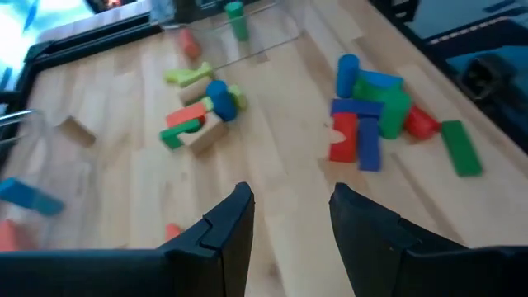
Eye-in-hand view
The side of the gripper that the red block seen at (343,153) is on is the right.
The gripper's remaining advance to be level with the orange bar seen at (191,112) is 0.304 metres.
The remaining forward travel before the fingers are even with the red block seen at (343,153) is 0.214 metres.
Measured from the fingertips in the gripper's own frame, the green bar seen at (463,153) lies 0.222 metres to the right, 0.055 metres down and 0.198 metres forward.
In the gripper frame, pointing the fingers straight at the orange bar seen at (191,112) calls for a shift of 0.125 metres to the left and 0.028 metres down.
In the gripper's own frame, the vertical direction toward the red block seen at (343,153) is down.
